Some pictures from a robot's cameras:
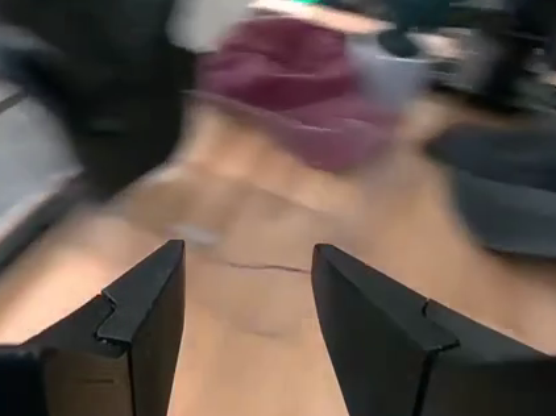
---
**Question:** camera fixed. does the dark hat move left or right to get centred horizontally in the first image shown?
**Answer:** left

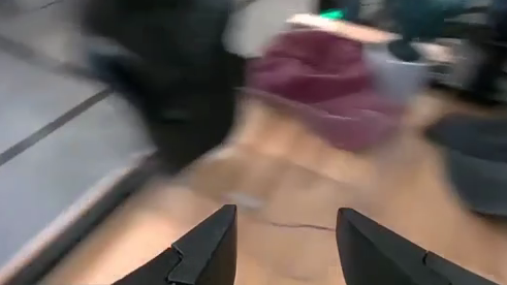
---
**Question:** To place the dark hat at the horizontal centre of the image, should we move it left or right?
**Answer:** left

